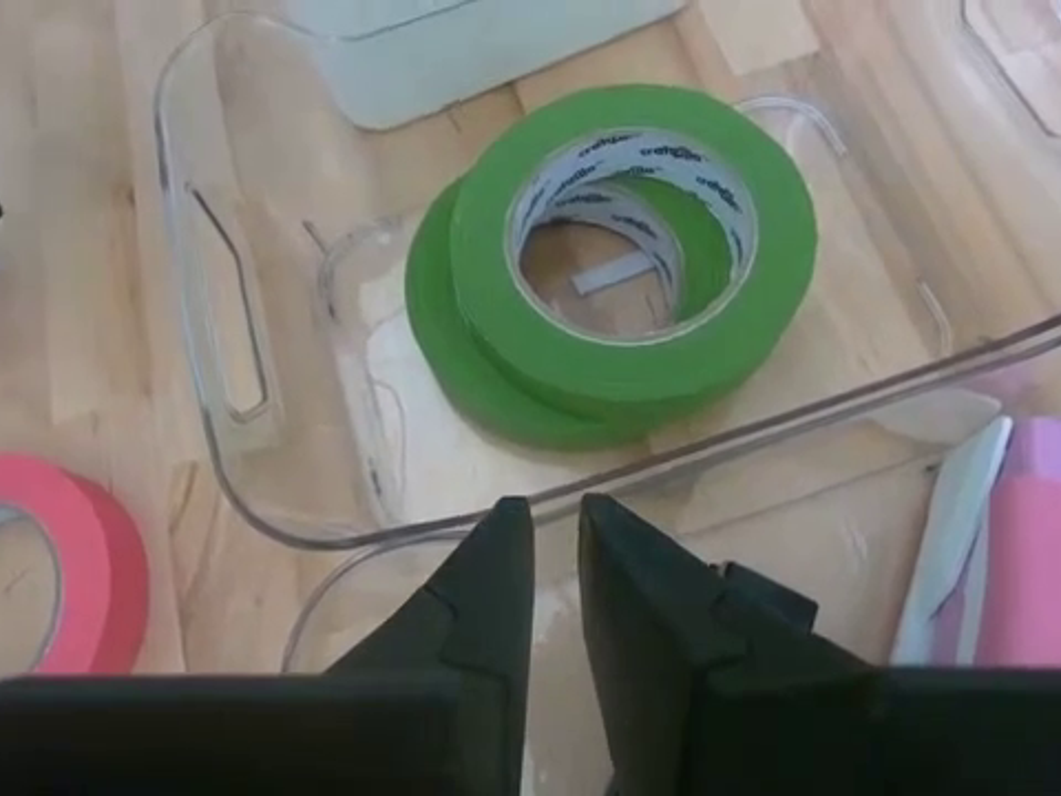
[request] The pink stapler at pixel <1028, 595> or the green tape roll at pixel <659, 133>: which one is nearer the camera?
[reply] the pink stapler
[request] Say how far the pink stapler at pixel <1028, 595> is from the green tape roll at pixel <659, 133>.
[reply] 6.9 inches
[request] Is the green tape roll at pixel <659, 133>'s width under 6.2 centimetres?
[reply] no
